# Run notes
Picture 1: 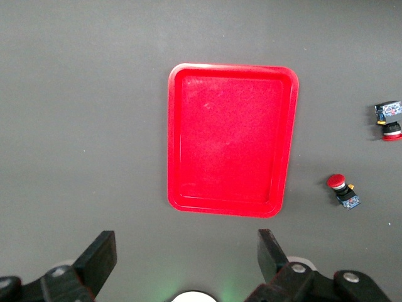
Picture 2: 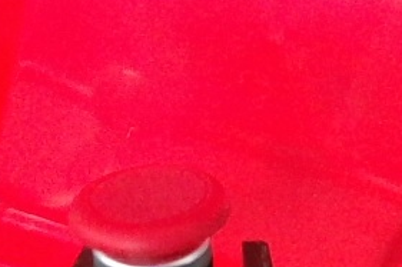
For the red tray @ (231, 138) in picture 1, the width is 26.7 centimetres.
